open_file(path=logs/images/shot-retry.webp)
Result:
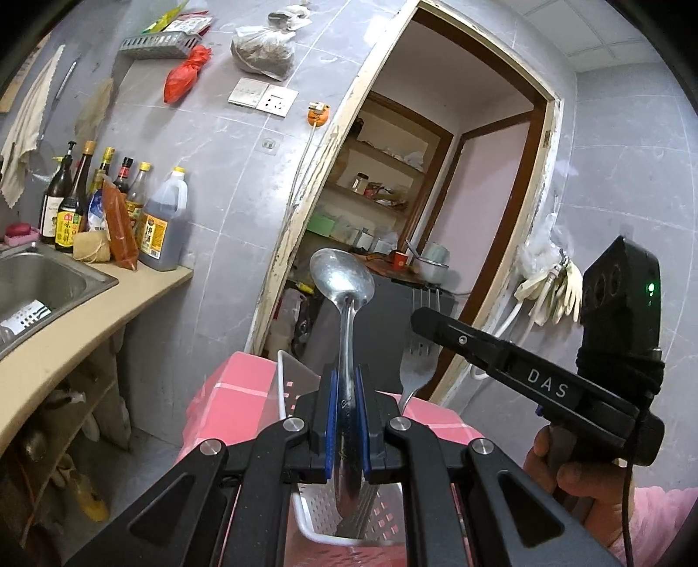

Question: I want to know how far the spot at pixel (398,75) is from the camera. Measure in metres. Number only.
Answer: 1.48

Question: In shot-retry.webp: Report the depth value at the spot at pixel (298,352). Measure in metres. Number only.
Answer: 1.79

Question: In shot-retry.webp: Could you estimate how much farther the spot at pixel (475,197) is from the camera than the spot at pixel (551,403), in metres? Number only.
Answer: 1.29

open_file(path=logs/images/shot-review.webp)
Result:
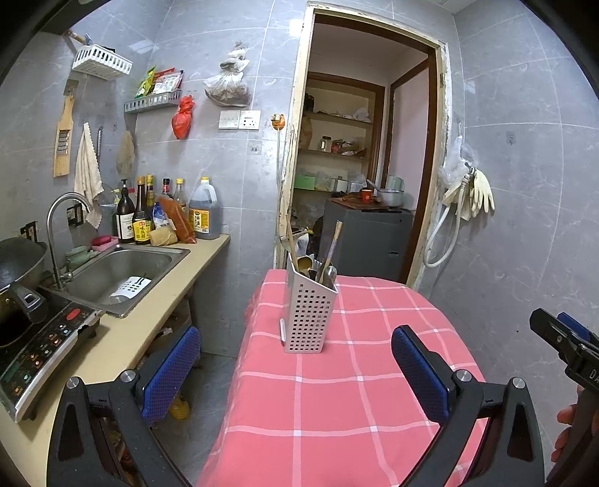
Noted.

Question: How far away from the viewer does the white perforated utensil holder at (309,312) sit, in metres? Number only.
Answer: 0.37

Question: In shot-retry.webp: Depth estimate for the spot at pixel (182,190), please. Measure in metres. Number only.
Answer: 0.51

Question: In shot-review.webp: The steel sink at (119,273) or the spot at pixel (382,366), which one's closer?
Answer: spot at pixel (382,366)

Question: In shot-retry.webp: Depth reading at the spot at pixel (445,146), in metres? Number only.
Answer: 1.74

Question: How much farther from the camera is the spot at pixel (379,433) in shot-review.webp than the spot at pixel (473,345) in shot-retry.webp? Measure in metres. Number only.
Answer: 0.10

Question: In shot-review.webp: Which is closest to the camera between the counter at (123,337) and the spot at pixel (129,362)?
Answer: spot at pixel (129,362)

